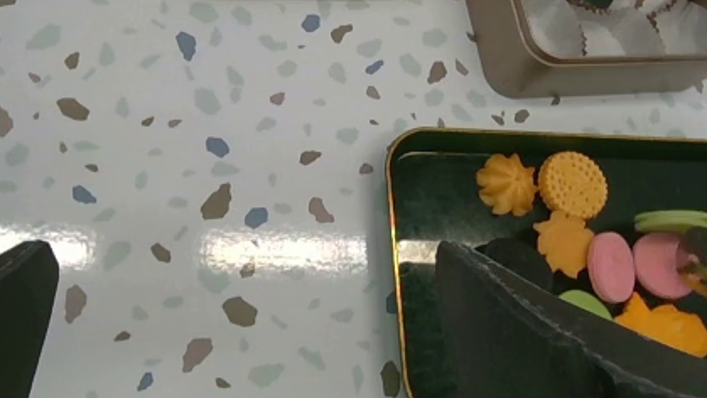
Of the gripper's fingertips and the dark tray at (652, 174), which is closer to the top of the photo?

the dark tray at (652, 174)

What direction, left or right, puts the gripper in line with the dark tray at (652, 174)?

right

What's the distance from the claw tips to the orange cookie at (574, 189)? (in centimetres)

35.3 cm

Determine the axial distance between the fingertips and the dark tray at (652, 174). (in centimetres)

21.3 cm

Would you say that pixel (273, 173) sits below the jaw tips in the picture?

no

